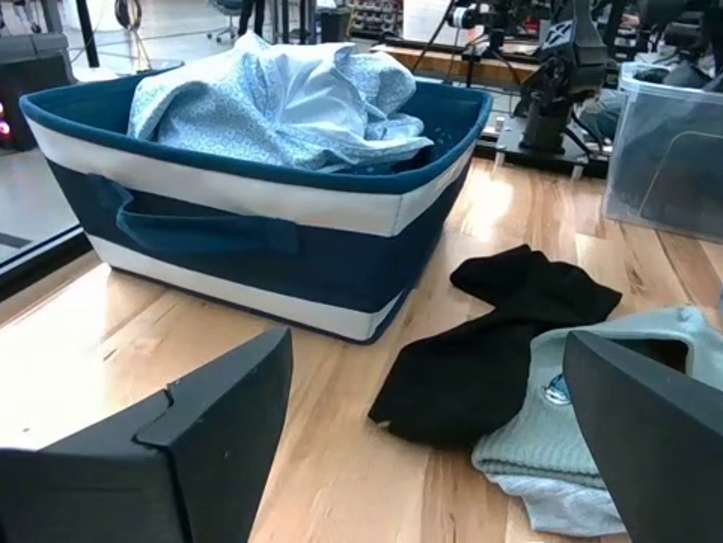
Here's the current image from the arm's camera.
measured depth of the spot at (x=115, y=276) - 39.7 centimetres.
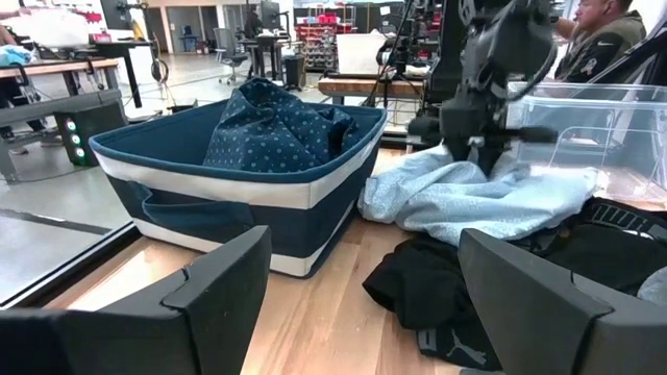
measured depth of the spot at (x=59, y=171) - 294.9 centimetres.
